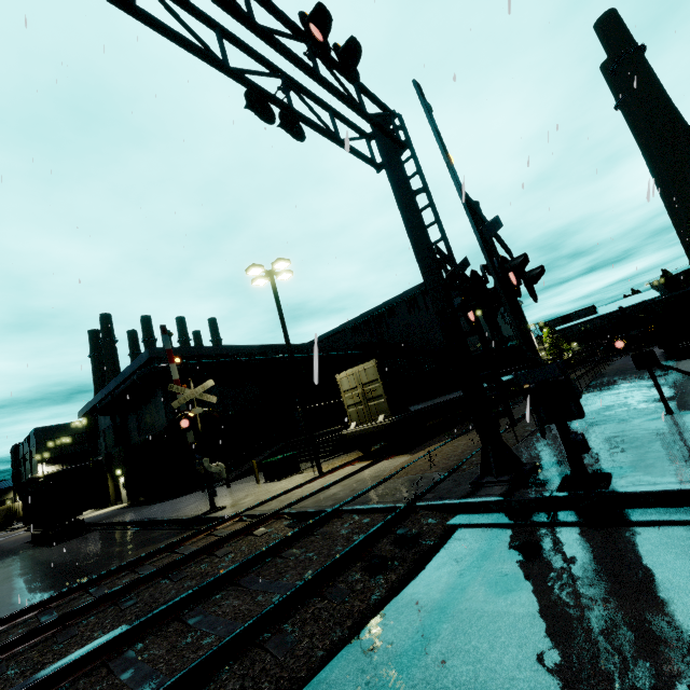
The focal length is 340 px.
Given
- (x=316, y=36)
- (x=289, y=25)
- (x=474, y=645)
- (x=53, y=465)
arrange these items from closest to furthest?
(x=474, y=645) < (x=316, y=36) < (x=289, y=25) < (x=53, y=465)

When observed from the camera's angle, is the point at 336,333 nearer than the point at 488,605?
No

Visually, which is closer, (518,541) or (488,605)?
(488,605)

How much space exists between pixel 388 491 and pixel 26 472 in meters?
90.3

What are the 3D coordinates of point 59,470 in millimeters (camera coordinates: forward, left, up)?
(59594, 49258, -21696)

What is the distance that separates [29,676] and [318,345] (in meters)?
33.5

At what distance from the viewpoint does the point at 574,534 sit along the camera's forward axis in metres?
4.59

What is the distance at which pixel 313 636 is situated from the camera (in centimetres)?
386

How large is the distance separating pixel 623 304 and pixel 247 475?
77.5 metres

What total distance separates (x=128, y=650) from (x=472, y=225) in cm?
795

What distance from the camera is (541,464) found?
23.7 feet

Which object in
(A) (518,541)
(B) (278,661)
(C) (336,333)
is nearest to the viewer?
(B) (278,661)

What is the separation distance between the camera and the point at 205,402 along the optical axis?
2766 cm

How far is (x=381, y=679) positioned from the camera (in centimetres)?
306

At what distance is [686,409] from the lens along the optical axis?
1000 cm

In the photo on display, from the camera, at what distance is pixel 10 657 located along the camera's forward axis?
552cm

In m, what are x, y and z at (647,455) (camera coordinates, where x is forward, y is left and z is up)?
(5.96, -5.22, -1.91)

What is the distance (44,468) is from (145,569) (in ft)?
233

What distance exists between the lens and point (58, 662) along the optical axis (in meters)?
5.11

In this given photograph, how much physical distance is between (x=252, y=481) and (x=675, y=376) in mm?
22918

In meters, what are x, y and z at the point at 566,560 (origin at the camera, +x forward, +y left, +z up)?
(4.06, -2.61, -2.53)

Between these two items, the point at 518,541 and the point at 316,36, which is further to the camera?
the point at 316,36

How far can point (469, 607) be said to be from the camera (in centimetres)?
370
